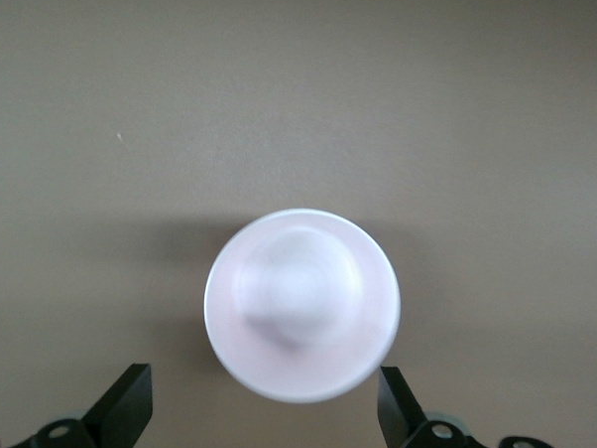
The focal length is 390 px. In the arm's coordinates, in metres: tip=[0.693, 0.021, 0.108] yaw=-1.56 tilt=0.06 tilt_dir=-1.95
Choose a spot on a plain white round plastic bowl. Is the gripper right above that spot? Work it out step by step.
Plain white round plastic bowl: pixel (301, 298)
Where the gripper would land: (268, 299)
Offset right in the picture ≈ 0.024 m
Offset up in the picture ≈ 0.000 m
Picture right, in the arm's axes = (cos(yaw), sin(yaw)) = (cos(-1.56), sin(-1.56)) = (0.011, -1.000)
Picture up, in the arm's axes = (-sin(yaw), cos(yaw)) = (1.000, 0.011)
Move = offset right * picture right + offset up * picture up = 0.024 * (0.011, -1.000) + 0.000 * (1.000, 0.011) = (0.000, -0.024) m
Target = tip + move = (0.693, 0.021) + (0.000, -0.024) = (0.693, -0.003) m
Length of the move = sqrt(0.000^2 + (-0.024)^2) = 0.024 m
Lined up (within 0.02 m)? 0.024 >= 0.02, so no
